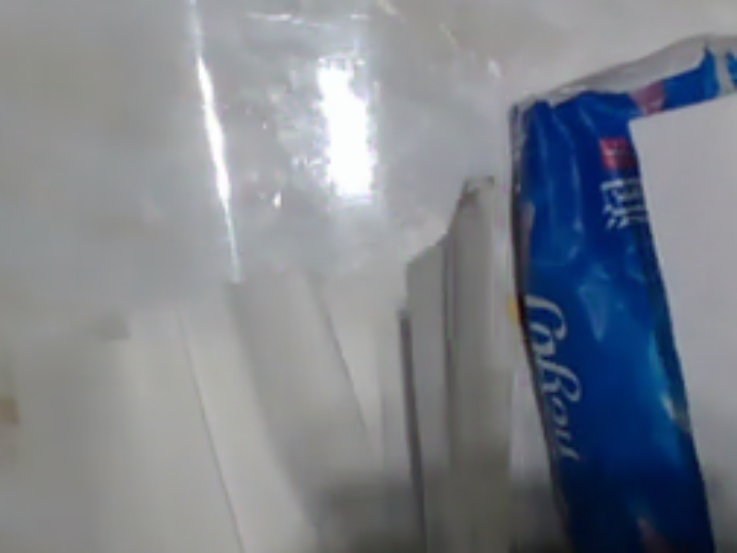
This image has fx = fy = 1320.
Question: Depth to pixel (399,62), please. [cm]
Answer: 36.0 cm

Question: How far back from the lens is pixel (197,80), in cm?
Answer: 35.7 cm

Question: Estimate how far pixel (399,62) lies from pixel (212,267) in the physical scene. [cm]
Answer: 7.5 cm

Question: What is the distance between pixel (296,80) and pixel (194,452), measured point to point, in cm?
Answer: 10.4 cm

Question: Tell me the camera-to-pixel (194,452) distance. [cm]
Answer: 34.9 cm

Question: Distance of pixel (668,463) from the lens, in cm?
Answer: 31.0 cm

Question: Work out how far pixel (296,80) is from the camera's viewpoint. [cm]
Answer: 35.8 cm

